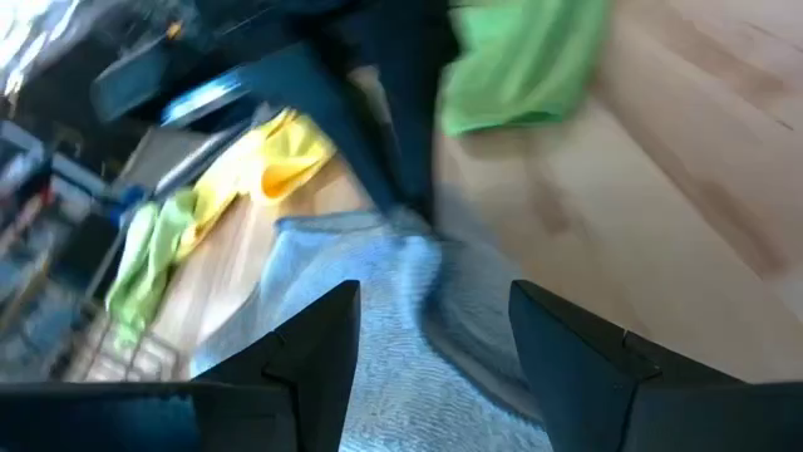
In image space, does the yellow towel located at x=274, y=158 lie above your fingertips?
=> Yes
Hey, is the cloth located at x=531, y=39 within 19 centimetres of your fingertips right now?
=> No
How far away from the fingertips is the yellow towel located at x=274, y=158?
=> 38.0 centimetres
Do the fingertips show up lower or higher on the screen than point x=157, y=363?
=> Higher
